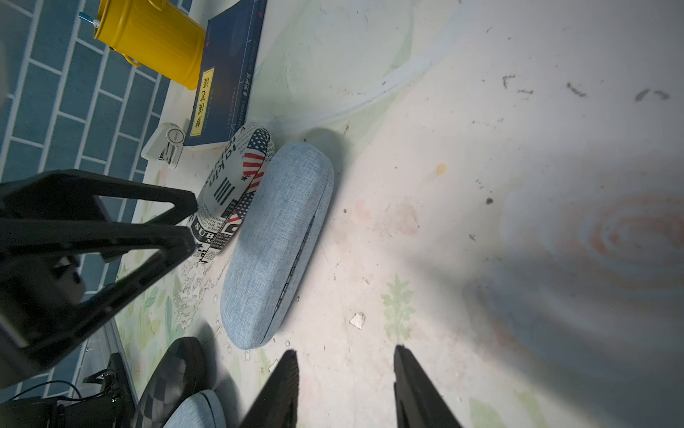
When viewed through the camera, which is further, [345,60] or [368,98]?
[345,60]

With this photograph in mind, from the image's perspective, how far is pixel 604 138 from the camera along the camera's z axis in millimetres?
108

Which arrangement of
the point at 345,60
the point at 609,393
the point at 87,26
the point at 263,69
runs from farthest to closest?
the point at 87,26, the point at 263,69, the point at 345,60, the point at 609,393

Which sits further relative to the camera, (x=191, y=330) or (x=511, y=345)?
(x=191, y=330)

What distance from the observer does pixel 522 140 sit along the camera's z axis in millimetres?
126

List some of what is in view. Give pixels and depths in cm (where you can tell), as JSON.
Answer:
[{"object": "light blue fabric glasses case", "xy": [275, 244]}, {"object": "newspaper-print case", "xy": [233, 193], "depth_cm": 21.2}]

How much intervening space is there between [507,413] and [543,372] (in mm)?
25

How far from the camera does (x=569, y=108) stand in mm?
117

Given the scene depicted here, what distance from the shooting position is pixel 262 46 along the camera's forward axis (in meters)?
0.30

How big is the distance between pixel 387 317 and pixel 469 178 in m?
0.09

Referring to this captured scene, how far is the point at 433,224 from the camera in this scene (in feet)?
0.48

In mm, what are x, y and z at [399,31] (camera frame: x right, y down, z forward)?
(41, -133, 181)

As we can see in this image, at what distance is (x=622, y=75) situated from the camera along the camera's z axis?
10.7cm

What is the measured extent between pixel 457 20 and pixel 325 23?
0.433ft

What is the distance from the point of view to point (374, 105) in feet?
0.61

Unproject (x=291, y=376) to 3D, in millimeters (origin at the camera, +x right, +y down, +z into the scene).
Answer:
(-18, 49, 82)

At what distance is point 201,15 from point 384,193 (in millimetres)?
515

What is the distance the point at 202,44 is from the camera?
14.69 inches
